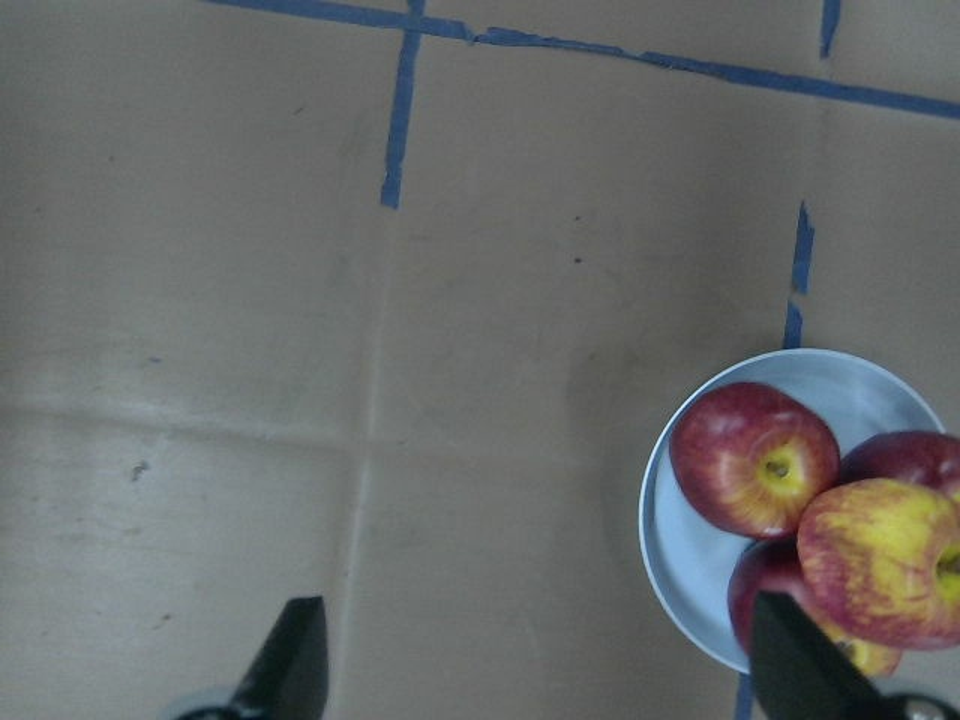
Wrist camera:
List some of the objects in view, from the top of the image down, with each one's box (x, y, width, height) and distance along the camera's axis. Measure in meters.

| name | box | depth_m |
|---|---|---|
| blue tape | [381, 0, 45, 208] | 0.382 |
| blue tape | [792, 202, 22, 92] | 0.394 |
| blue tape | [783, 302, 21, 48] | 0.394 |
| light blue bowl | [639, 348, 305, 324] | 0.384 |
| red apple | [669, 382, 171, 156] | 0.321 |
| red apple | [840, 430, 120, 72] | 0.331 |
| red apple | [796, 478, 164, 172] | 0.287 |
| red apple | [728, 538, 175, 137] | 0.348 |

